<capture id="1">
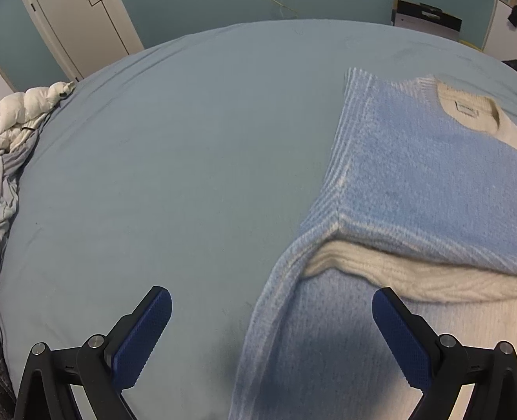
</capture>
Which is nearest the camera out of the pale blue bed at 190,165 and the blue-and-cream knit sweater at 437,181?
The blue-and-cream knit sweater.
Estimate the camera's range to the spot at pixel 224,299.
~21 centimetres.
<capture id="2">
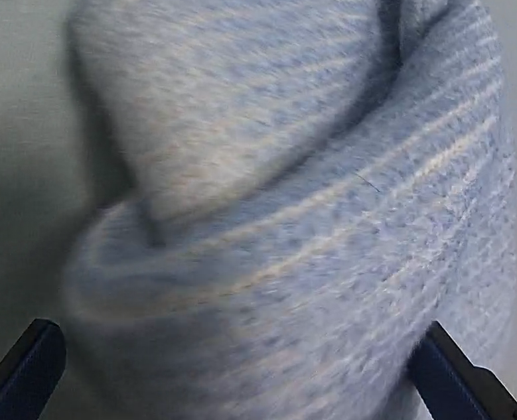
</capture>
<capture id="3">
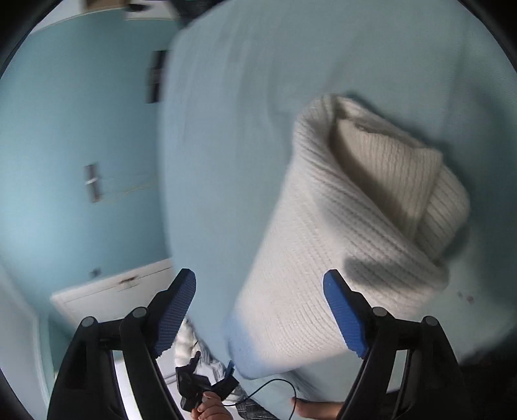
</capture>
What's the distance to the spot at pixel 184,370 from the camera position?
~28 centimetres.
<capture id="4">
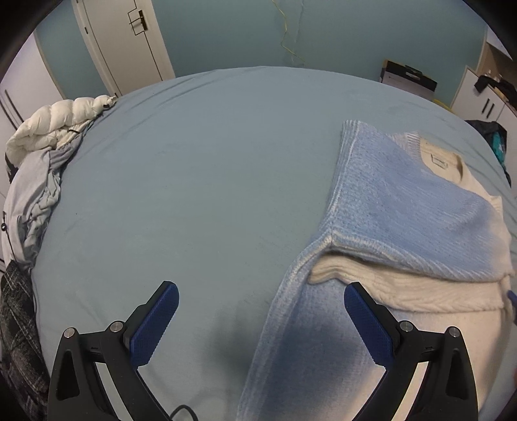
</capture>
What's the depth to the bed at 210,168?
~31 centimetres.
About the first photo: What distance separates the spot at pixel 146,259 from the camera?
~25 centimetres.
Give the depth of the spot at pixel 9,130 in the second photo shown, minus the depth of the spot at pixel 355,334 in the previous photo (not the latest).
3 centimetres.
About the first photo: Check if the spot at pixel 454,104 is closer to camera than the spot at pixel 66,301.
No.
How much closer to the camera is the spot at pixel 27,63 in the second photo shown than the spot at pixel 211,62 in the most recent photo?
108 centimetres.
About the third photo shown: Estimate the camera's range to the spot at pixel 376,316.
~7 centimetres.
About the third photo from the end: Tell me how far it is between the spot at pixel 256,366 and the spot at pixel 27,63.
~10 centimetres.
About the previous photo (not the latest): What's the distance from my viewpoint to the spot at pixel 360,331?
~6 centimetres.
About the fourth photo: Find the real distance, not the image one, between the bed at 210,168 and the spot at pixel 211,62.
~151 centimetres.
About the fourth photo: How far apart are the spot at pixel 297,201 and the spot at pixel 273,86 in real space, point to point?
~36 centimetres.
